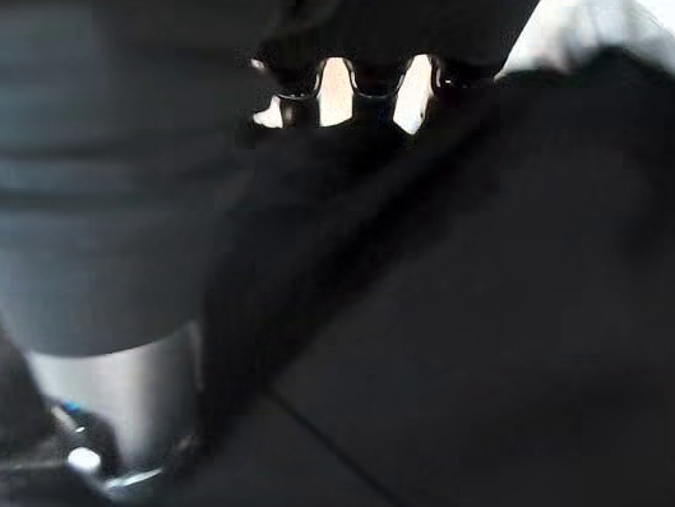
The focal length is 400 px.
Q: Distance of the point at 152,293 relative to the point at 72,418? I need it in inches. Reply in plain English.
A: 1.4in or so.
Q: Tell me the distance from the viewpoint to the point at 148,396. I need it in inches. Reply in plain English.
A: 3.1in from the camera.
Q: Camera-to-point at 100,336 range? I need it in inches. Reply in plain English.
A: 2.8in or so.
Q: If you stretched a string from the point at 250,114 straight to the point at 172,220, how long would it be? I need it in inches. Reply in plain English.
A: Roughly 0.8in in a straight line.
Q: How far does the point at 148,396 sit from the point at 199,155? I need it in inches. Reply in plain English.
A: Close to 1.9in.
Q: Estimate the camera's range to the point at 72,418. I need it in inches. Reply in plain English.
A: I'd estimate 3.1in.
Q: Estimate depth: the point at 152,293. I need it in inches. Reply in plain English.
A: 2.8in from the camera.
